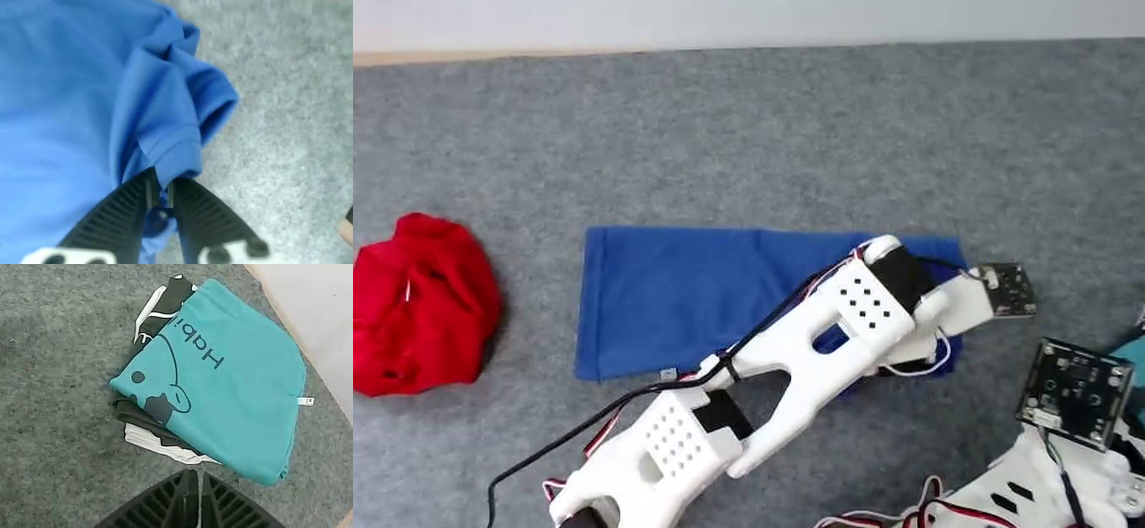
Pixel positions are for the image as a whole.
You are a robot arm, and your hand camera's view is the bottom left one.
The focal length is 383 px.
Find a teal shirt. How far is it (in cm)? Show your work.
Pixel: (228, 375)
Edges: (161, 331), (293, 429)
Size in pixels = sqrt((293 - 161)^2 + (429 - 331)^2) = 164 px
True size: about 13.9 cm
Depth = focal length * true size / size in pixels = 383 * 13.9 / 164 = 32.5 cm
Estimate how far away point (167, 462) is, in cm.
32.5
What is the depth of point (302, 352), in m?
0.534
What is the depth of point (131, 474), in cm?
30.2
